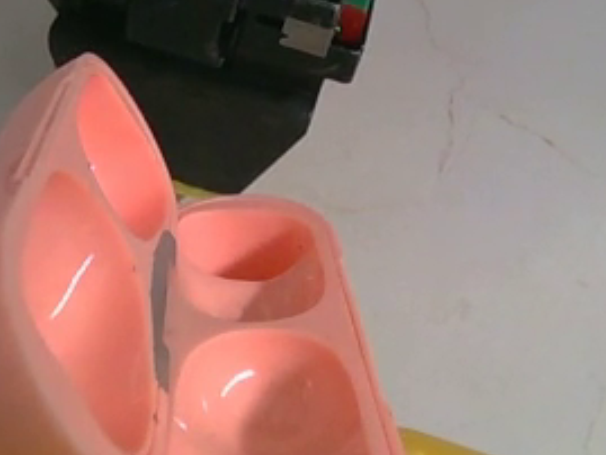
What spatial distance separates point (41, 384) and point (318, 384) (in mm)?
29

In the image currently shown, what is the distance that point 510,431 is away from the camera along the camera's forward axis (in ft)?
0.788

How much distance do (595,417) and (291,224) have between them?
17.8 cm

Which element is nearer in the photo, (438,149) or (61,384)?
(61,384)

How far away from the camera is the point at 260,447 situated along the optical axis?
76 mm

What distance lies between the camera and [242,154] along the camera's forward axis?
20.0cm

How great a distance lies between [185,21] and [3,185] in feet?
0.316

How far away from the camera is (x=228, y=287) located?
0.091 metres

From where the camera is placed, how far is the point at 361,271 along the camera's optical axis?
0.254 meters

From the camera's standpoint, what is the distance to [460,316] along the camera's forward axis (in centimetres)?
25.4

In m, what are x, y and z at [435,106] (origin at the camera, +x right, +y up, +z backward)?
(0.044, 0.040, -0.295)

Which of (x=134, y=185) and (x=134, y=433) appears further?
(x=134, y=185)

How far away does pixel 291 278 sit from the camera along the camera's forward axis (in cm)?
9.4

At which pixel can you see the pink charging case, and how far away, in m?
(253,422), 0.077 m

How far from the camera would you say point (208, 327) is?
81mm

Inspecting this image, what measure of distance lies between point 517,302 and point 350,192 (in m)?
0.057

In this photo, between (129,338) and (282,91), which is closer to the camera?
(129,338)

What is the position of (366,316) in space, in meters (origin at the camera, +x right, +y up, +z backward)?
(0.017, -0.024, -0.246)
